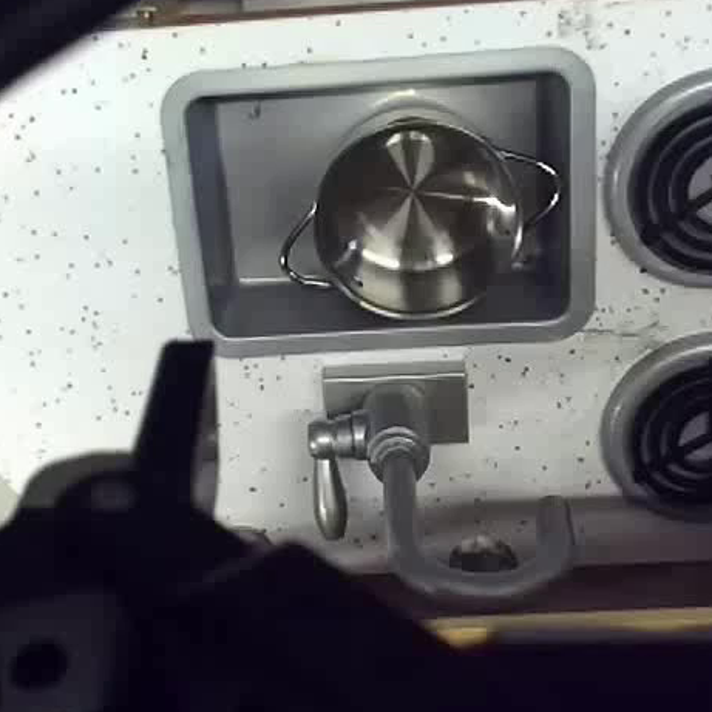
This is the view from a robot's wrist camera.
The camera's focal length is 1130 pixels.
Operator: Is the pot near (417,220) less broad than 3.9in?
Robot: no
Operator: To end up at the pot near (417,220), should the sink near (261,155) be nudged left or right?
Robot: right
